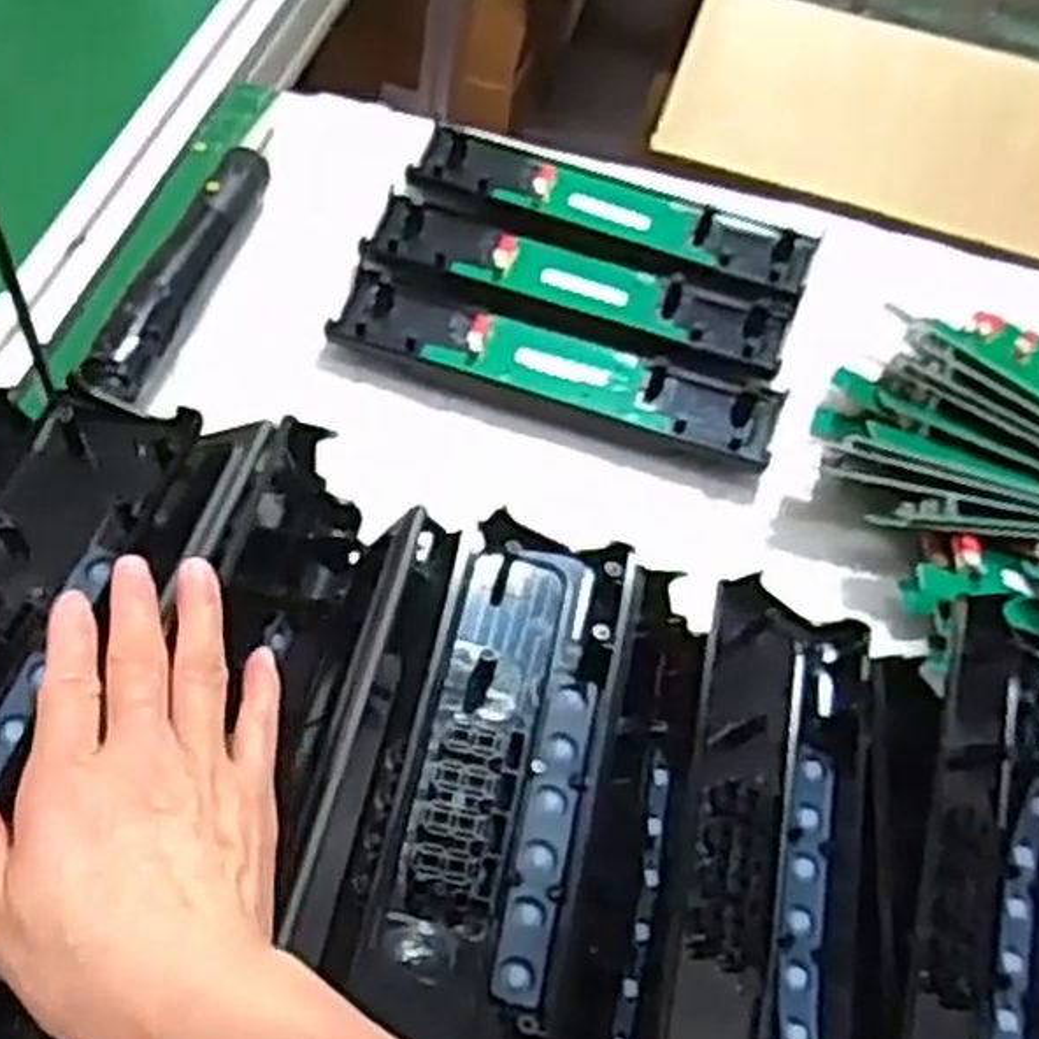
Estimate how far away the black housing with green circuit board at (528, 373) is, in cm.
68.1
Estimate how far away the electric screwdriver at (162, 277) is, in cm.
69.5
